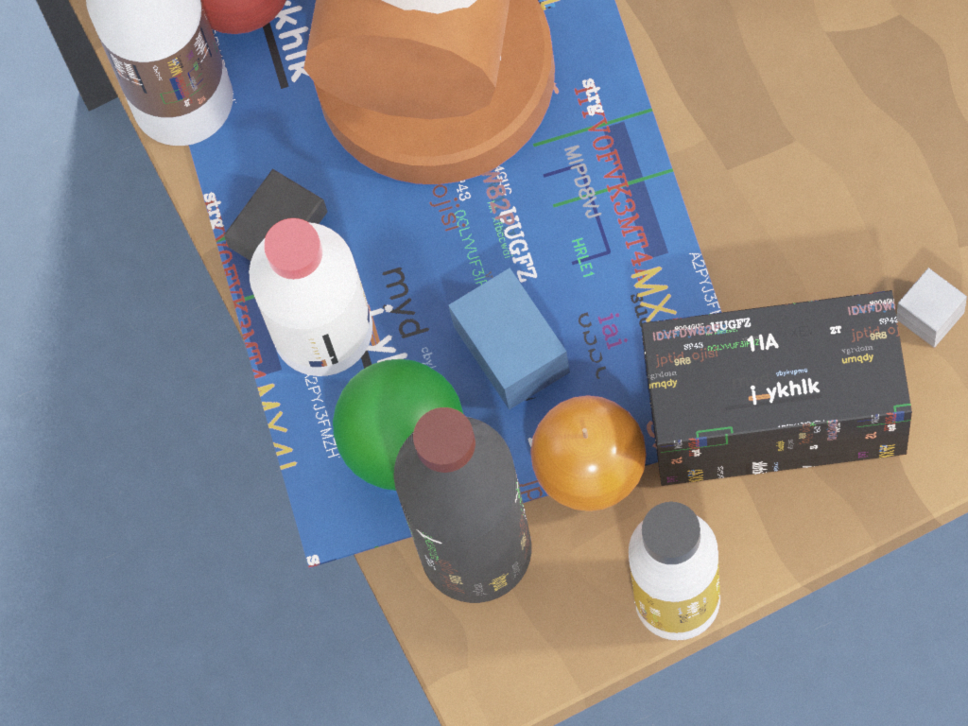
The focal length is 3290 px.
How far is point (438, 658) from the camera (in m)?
1.80
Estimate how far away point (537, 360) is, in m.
1.81
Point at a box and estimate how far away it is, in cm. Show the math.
Position in the image: (777, 388)
Edge pixels: (651, 404), (905, 371)
Apparent size = √((905 - 651)² + (404 - 371)²) = 256 px
Real size ≈ 13.7 cm
Depth = focal length · real size / apparent size = 3290 · 13.7 / 256 = 176.1 cm
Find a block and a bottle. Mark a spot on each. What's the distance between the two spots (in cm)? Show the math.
Block: at (509, 338), depth ≈ 181.9 cm
Bottle: at (311, 298), depth ≈ 176.6 cm
Gap in the image plane ≈ 10.9 cm
Depth gap = 181.9 - 176.6 = 5.3 cm
Distance = √(gap in the image plane² + depth gap²) = √(10.9² + 5.3²) = 12.1 cm
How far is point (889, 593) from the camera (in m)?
2.50
